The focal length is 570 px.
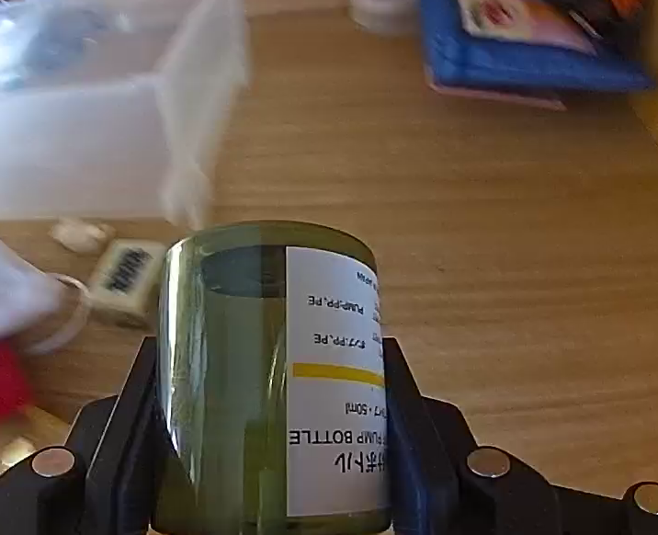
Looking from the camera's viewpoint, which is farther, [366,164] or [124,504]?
[366,164]

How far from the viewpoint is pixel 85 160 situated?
9.05 inches

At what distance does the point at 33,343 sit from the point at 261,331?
16.6 cm

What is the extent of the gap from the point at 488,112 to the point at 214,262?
0.864 ft

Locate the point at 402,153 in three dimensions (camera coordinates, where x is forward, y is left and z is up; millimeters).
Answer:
(287, -38, 58)

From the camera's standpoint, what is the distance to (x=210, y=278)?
0.293 feet

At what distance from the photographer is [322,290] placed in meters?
0.090

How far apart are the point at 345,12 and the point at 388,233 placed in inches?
10.36

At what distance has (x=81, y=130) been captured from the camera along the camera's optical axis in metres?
0.217

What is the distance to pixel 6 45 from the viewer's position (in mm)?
341

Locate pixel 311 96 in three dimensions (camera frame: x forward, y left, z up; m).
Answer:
(0.334, 0.009, 0.103)

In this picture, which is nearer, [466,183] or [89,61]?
[466,183]

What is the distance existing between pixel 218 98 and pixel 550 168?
17.7cm

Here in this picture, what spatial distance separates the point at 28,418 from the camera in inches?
6.06

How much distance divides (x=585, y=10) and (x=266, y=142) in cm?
19.1

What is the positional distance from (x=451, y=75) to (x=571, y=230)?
0.098 metres

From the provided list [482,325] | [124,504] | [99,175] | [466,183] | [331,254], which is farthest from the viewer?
[466,183]

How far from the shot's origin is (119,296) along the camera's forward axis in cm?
20.5

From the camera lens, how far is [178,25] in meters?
0.334

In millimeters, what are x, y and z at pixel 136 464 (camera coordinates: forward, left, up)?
(76, 27, -29)

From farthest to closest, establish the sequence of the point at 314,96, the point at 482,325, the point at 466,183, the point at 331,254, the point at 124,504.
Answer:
1. the point at 314,96
2. the point at 466,183
3. the point at 482,325
4. the point at 331,254
5. the point at 124,504

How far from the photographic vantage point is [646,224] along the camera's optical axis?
0.785 ft
